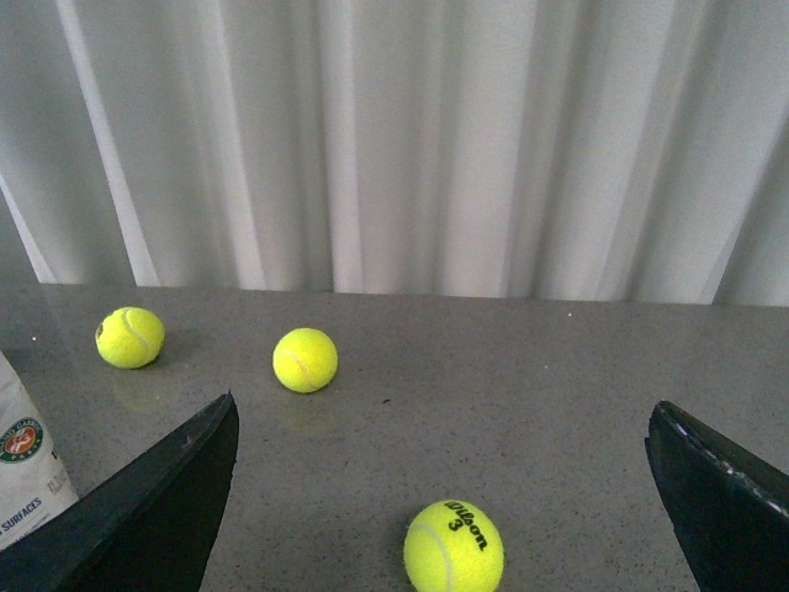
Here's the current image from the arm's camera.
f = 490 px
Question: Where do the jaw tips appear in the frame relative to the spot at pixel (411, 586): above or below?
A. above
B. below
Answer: A. above

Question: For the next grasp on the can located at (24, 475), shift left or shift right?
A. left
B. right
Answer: A. left

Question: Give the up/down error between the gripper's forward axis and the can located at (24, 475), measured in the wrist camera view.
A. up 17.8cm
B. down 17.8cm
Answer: B. down 17.8cm

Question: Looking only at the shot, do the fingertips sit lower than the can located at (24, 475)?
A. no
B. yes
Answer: A. no

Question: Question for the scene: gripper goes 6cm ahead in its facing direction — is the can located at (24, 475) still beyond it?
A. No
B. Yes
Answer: B. Yes

